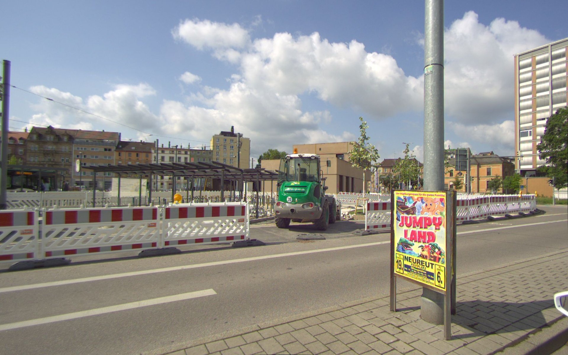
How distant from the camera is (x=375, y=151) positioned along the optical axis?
18.6 metres

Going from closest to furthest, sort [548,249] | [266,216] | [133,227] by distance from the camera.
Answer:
[548,249] < [133,227] < [266,216]

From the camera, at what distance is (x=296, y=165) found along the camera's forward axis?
10388mm

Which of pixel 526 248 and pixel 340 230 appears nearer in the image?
pixel 526 248

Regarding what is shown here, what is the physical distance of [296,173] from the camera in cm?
1042

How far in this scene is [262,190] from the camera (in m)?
29.8

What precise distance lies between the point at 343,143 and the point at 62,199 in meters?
31.3

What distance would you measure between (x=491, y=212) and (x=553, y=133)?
2052 inches

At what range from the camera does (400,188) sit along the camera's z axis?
3.03 m

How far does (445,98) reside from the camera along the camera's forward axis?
2795 mm

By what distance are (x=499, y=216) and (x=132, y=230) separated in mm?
17266

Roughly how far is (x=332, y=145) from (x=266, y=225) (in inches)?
1205

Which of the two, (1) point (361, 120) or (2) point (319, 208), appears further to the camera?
(1) point (361, 120)

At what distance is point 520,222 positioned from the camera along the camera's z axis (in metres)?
12.5

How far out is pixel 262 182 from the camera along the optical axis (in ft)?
112

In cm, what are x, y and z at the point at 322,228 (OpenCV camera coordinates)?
(129, 169, 1050)

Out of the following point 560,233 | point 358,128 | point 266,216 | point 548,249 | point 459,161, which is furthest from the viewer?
point 459,161

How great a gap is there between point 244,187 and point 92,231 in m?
20.2

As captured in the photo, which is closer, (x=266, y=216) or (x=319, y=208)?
(x=319, y=208)

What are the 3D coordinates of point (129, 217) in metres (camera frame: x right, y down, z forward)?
(-3.45, 0.81, 6.43)

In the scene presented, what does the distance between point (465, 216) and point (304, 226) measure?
8260 millimetres

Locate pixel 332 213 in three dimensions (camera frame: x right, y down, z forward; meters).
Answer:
(2.04, 1.42, 12.72)

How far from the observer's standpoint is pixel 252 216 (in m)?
15.4
